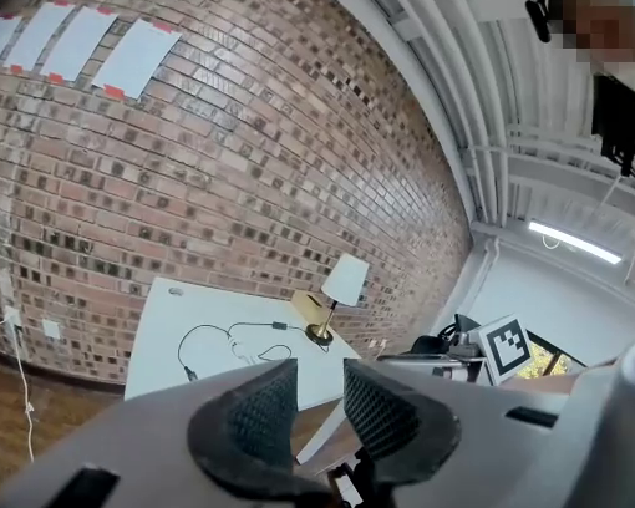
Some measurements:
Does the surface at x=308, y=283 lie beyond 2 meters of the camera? no
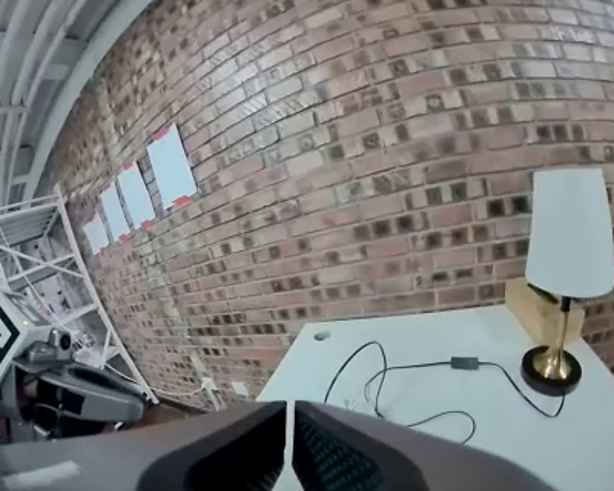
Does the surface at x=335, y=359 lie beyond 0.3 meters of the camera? yes
